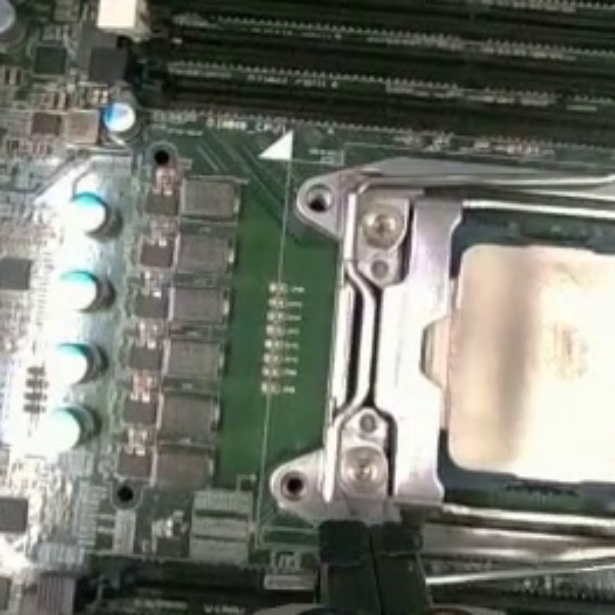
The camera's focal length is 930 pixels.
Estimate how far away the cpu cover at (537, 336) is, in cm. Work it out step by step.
Actual size ≈ 7.7 cm
Endpoints: (536, 577), (539, 174)
Size in pixels = √((539 - 536)² + (577 - 174)²) = 403 px
Distance from the camera = focal length × actual size / size in pixels = 930 × 7.7 / 403 = 17.8 cm
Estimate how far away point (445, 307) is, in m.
0.18
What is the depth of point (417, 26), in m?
0.19
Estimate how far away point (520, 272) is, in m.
0.18
